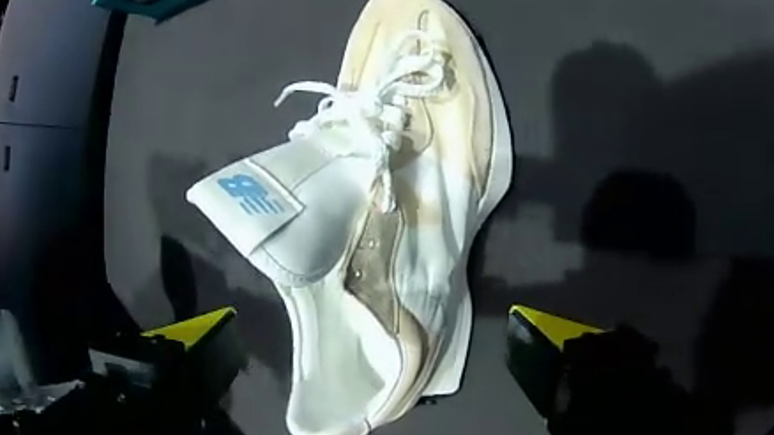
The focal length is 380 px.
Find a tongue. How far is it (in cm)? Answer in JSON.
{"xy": [288, 206], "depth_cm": 14.3}
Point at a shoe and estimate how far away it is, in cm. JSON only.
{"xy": [359, 214], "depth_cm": 16.2}
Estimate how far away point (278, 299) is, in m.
0.36
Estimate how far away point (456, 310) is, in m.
0.22
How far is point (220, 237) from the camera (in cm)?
42.0
